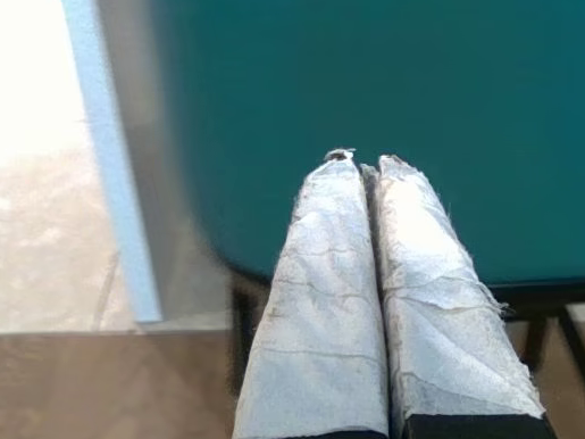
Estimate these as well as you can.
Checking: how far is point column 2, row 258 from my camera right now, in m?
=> 1.283 metres
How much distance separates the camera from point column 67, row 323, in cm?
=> 116.5 centimetres
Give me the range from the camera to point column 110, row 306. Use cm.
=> 119.1 centimetres
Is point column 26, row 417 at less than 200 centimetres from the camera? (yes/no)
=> yes
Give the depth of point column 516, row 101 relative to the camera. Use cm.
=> 28.5 centimetres
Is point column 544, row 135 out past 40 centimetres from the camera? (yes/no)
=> no
